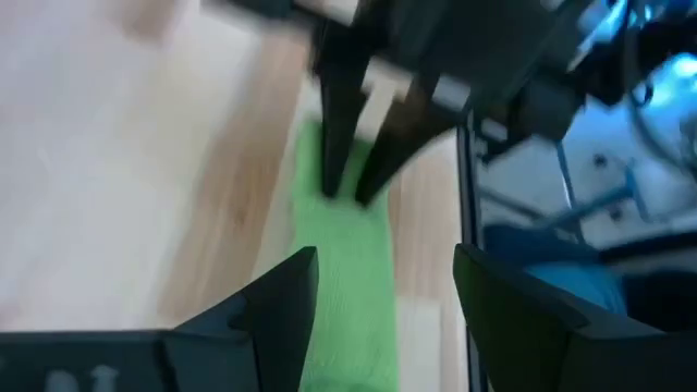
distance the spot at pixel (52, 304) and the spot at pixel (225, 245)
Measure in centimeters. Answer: 7.3
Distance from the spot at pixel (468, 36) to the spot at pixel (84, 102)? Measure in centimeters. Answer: 19.0
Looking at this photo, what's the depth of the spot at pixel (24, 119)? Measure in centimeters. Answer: 16.5
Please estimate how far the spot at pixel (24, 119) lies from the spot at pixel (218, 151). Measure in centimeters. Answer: 8.8
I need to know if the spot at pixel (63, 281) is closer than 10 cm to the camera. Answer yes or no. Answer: No.
